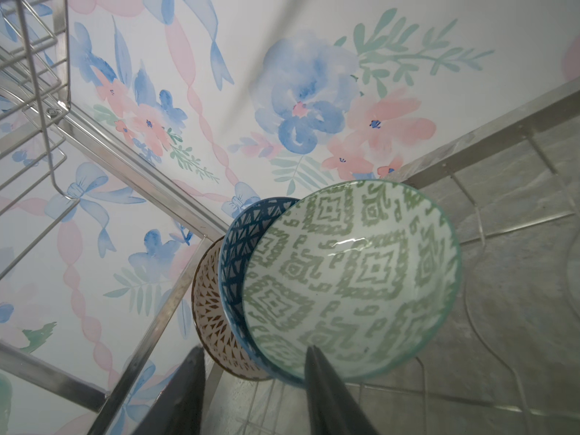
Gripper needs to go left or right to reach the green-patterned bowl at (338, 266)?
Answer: Pretty sure it's right.
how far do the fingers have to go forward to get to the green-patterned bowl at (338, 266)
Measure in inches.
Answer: 2.8in or so.
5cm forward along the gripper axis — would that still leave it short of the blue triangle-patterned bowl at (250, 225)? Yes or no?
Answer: Yes.
